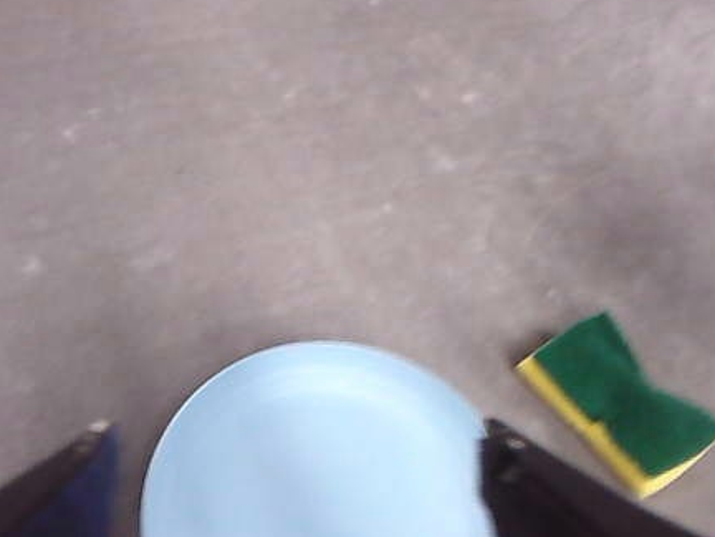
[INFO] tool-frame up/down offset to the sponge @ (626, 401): Down: 14.2cm
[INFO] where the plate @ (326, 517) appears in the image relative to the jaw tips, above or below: Below
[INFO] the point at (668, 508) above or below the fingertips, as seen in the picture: Below
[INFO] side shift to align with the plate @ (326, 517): Right: 1.5cm
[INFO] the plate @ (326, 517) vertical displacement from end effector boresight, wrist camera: Down: 18.6cm
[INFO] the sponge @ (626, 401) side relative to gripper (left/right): Right
